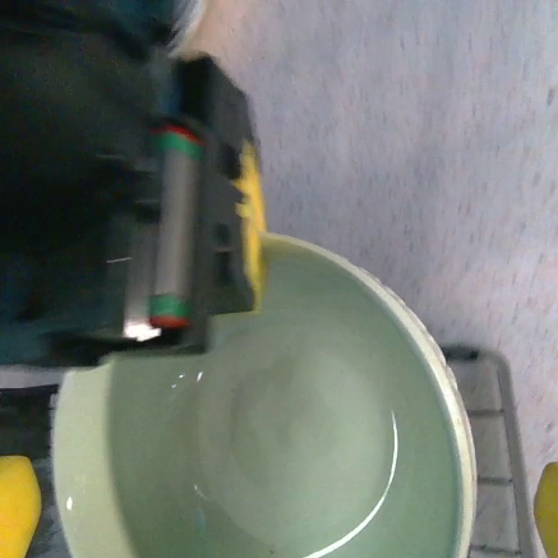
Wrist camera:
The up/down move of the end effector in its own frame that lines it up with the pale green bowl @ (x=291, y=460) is 0.08 m down.
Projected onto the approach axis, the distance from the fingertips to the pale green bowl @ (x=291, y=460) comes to 0.09 m.
